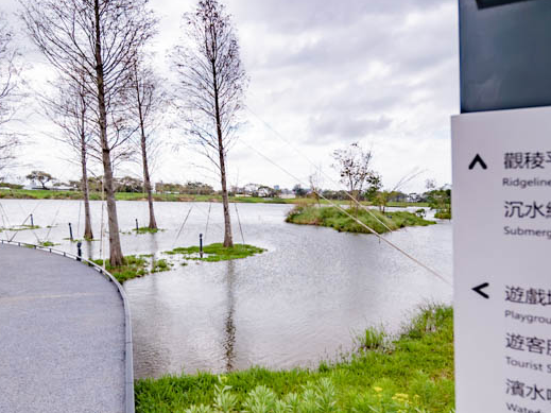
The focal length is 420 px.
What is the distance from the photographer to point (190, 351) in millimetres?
6005

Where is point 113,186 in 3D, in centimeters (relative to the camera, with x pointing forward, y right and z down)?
(1178, -478, -58)

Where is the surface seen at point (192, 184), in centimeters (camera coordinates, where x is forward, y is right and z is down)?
(1960, -400, -98)

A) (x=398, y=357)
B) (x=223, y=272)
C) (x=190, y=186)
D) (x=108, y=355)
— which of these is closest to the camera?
(x=108, y=355)

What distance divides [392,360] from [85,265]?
8.30 metres

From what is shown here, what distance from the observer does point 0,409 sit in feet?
10.6

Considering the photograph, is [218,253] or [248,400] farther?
[218,253]

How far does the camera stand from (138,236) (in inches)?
817

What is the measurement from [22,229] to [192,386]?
22.5 metres

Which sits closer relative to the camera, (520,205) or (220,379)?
(520,205)

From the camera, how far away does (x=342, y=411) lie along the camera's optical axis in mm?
3778

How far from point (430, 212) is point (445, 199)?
1223 cm

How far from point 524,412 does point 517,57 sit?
977 millimetres

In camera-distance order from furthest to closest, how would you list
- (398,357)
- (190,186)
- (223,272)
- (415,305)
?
(190,186)
(223,272)
(415,305)
(398,357)

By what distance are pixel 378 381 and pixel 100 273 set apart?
728cm

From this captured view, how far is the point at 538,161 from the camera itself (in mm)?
1330

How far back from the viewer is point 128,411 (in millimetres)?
3213

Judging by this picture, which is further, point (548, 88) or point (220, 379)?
point (220, 379)

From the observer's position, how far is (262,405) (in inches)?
140

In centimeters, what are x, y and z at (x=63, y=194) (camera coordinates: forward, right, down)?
(5618, -3042, -175)

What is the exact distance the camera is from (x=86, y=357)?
4.57 meters

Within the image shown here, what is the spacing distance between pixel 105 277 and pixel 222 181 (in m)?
8.41

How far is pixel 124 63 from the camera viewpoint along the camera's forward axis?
11812mm
